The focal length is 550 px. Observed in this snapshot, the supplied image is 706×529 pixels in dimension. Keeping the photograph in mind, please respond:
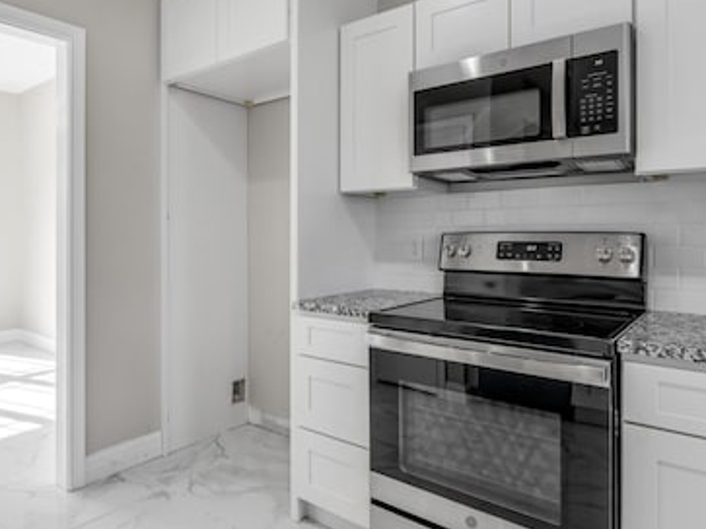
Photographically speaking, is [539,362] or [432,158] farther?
[432,158]

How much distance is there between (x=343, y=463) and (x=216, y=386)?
4.46 ft

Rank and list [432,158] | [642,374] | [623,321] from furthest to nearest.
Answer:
[432,158] → [623,321] → [642,374]

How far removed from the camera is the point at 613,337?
157cm

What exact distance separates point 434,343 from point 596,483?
58 cm

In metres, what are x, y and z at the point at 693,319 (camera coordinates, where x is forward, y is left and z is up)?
(1.89, -1.11, -0.18)

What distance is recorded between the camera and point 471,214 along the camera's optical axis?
249 cm

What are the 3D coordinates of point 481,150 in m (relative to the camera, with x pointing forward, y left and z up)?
(2.05, -0.47, 0.42)

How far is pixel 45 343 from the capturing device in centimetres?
573

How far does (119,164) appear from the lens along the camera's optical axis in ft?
9.10

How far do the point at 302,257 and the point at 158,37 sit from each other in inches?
63.0

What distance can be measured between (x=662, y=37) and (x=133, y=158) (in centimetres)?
241

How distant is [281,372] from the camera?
3369 millimetres

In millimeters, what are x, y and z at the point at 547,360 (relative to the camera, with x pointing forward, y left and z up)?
(1585, -540, -268)

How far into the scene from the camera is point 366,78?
2417mm

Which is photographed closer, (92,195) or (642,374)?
(642,374)

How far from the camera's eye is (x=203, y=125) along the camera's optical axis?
3.17 m

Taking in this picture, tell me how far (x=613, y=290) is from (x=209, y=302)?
2.18 metres

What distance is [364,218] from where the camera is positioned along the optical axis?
2.75 meters

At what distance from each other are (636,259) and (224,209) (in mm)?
2256

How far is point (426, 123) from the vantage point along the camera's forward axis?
85.9 inches

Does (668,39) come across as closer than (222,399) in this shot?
Yes

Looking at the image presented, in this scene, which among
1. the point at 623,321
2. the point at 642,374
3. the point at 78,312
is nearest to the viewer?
the point at 642,374
